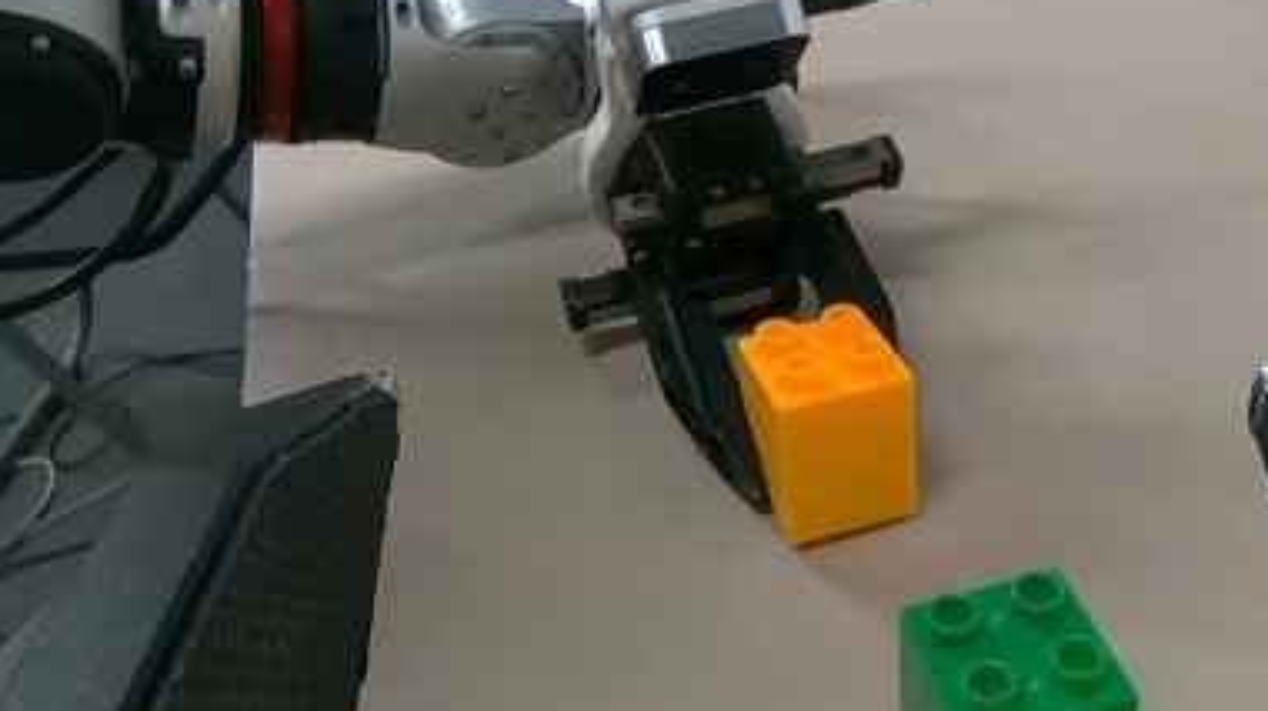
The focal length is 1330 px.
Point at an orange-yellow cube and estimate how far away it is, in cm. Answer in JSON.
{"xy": [832, 392], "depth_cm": 27.2}
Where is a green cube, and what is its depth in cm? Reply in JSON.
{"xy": [1019, 692], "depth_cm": 21.0}
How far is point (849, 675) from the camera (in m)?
0.258
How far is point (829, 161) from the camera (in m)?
0.353
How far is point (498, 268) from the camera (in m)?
0.402
